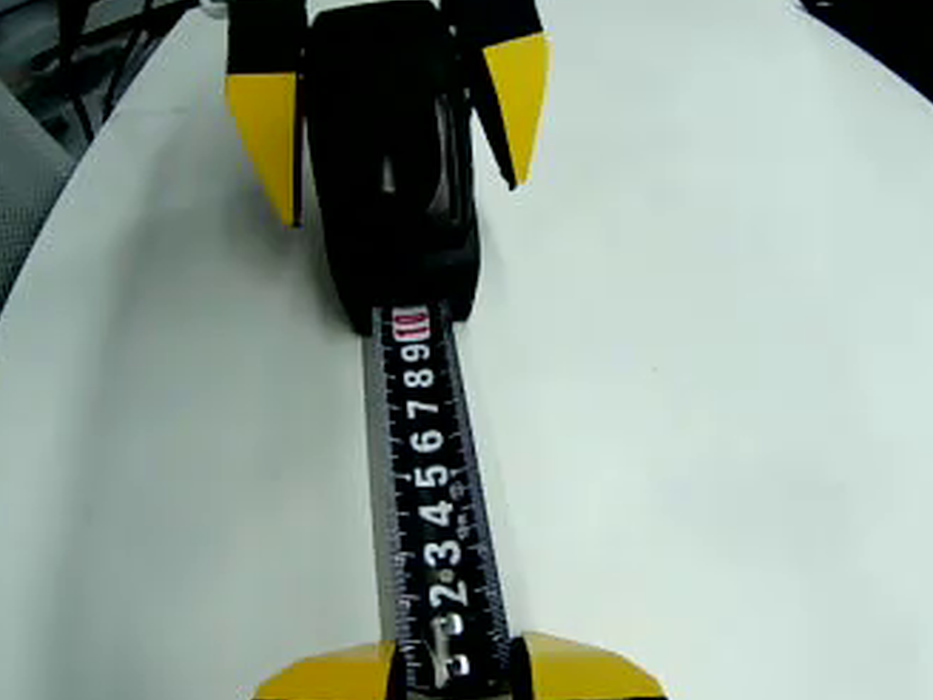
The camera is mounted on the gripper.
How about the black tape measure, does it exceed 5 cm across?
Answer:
No.
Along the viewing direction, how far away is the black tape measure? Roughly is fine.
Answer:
Around 13 cm.
